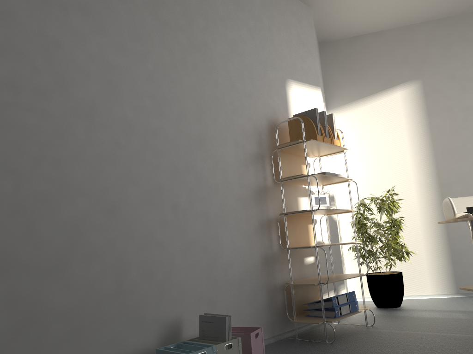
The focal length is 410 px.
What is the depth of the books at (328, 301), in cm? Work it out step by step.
Endpoints: (308, 308), (355, 296)
True size ≈ 36.2 cm
Size in the image = √((355 - 308)² + (308 - 296)²) = 49 px
Depth = focal length · true size / size in the image = 410 · 36.2 / 49 = 302.9 cm
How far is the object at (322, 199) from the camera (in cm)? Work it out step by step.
Endpoints: (311, 200), (331, 200)
True size ≈ 15.0 cm
Size in the image = 331 - 311 = 20 px
Depth = focal length · true size / size in the image = 410 · 15.0 / 20 = 307.5 cm
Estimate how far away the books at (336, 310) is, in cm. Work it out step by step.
Endpoints: (308, 316), (358, 306)
True size ≈ 37.3 cm
Size in the image = √((358 - 308)² + (316 - 306)²) = 51 px
Depth = focal length · true size / size in the image = 410 · 37.3 / 51 = 299.9 cm
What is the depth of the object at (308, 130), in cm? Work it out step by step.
Endpoints: (289, 135), (322, 135)
True size ≈ 26.0 cm
Size in the image = 322 - 289 = 33 px
Depth = focal length · true size / size in the image = 410 · 26.0 / 33 = 323.0 cm
